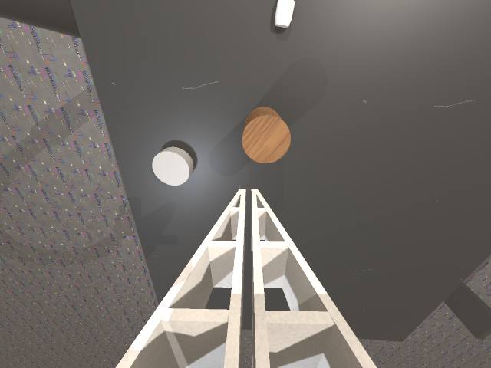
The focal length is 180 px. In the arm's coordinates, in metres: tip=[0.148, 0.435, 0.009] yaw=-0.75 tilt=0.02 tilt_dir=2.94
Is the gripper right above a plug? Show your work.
Plug: at (284, 13)
Going straight down, the gripper lands at: (250, 147)
Gap right in the picture ≈ 0.032 m
Gap up in the picture ≈ 0.123 m
Picture right, in the arm's axes = (cos(yaw), sin(yaw)) = (cos(-0.75), sin(-0.75)) = (0.732, -0.682)
Picture up, in the arm's axes = (-sin(yaw), cos(yaw)) = (0.682, 0.732)
Move = gap right · picture right + gap up · picture up = 0.032 · (0.732, -0.682) + 0.123 · (0.682, 0.732) = (0.107, 0.068) m
Target = tip + move = (0.148, 0.435) + (0.107, 0.068) = (0.255, 0.503) m
Distance to move = √(0.107² + 0.068²) = 0.127 m
Lined up (within 0.02 m)? 0.127 ≥ 0.02, so no
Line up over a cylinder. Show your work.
Cylinder: at (265, 136)
Going straight down, the gripper lands at: (250, 147)
Gap right in the picture ≈ 0.015 m
Gap up in the picture ≈ 0.011 m
Picture right, in the arm's axes = (cos(yaw), sin(yaw)) = (cos(-0.75), sin(-0.75)) = (0.732, -0.682)
Picture up, in the arm's axes = (-sin(yaw), cos(yaw)) = (0.682, 0.732)
Move = gap right · picture right + gap up · picture up = 0.015 · (0.732, -0.682) + 0.011 · (0.682, 0.732) = (0.018, -0.002) m
Target = tip + move = (0.148, 0.435) + (0.018, -0.002) = (0.166, 0.433) m
Distance to move = √(0.018² + (-0.002)²) = 0.018 m
Already lined up (within 0.02 m)? 0.018 < 0.02, so yes
